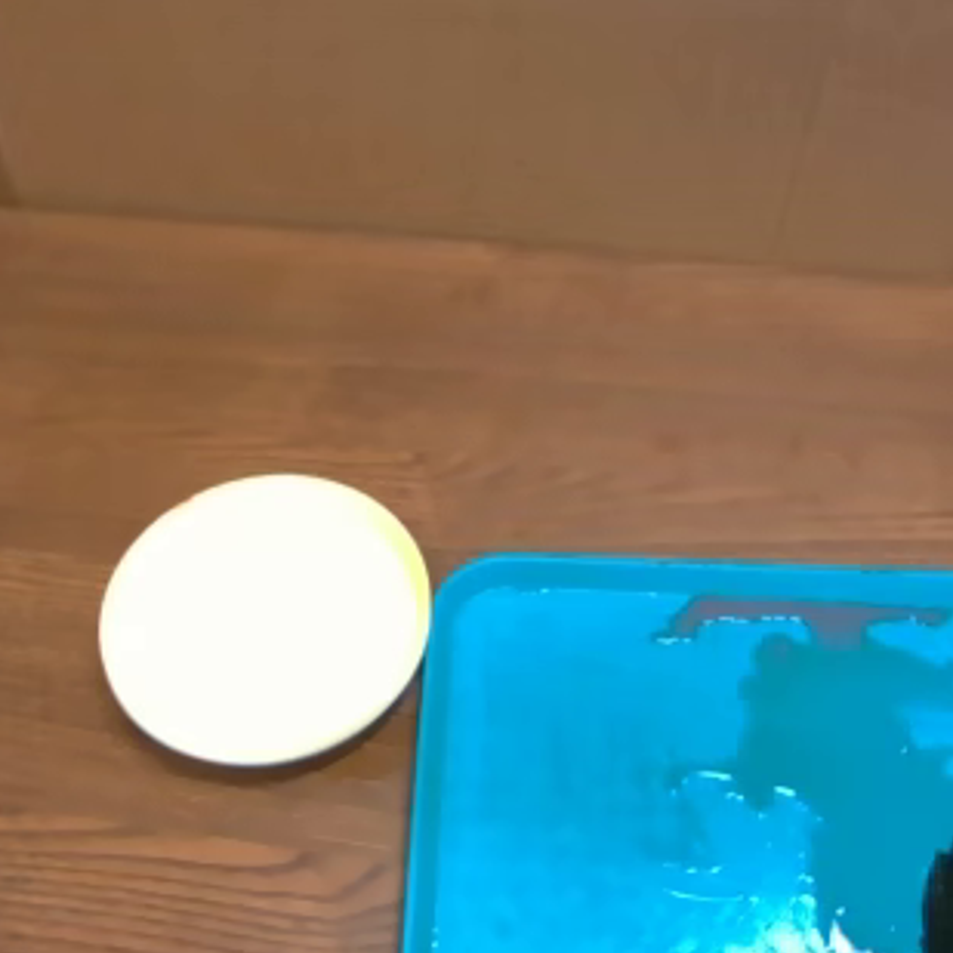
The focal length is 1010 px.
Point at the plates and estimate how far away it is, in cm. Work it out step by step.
Location: (263, 618)
Edge pixels: (100, 621), (430, 621)
Apparent size = 430 - 100 = 330 px
Actual size: about 18.8 cm
Distance from the camera = focal length * actual size / apparent size = 1010 * 18.8 / 330 = 57.5 cm
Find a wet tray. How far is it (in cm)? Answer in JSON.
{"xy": [535, 732], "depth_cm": 54.4}
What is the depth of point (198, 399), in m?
0.73
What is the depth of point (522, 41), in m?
0.73
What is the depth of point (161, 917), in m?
0.48
